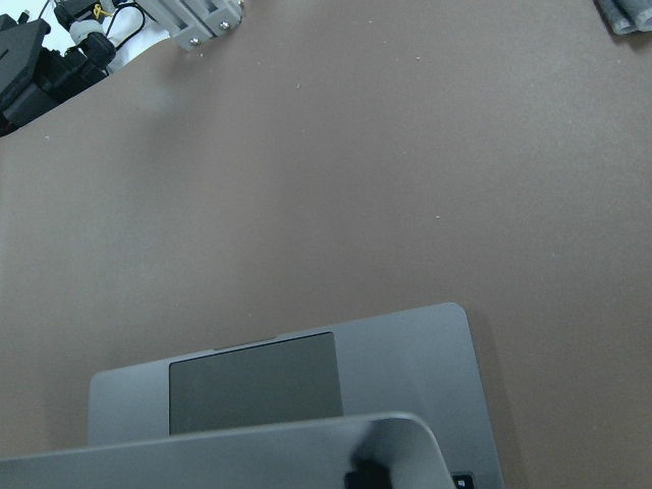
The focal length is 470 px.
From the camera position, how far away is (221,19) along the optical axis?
0.42 metres

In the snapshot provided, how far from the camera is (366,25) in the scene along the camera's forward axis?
0.37 meters

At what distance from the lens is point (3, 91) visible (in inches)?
21.00

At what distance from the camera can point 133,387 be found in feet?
1.19

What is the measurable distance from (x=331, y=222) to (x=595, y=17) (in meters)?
0.21

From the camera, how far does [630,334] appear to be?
24.5 centimetres

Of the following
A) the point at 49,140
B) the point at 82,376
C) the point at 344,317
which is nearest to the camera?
the point at 344,317

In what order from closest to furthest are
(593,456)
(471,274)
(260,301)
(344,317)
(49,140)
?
1. (593,456)
2. (471,274)
3. (344,317)
4. (260,301)
5. (49,140)

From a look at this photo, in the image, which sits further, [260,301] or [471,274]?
[260,301]

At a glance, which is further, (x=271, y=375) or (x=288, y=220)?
(x=288, y=220)

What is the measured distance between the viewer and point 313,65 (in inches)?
14.98

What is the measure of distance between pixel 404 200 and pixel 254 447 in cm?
18.4

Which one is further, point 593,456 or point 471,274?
point 471,274

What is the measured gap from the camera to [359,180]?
0.34 meters

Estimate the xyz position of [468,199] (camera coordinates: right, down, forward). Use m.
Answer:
(0.090, -0.028, 0.300)

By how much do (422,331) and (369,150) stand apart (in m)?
0.14

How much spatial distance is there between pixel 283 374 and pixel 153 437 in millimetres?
116

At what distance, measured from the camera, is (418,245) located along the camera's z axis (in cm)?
30.6

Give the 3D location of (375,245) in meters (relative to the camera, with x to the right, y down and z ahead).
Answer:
(0.032, 0.001, 0.318)

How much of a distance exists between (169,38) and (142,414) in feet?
1.14

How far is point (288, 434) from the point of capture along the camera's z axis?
20.0 centimetres

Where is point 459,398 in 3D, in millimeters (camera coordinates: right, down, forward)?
(74, 87, 263)

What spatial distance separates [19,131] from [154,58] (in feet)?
0.67
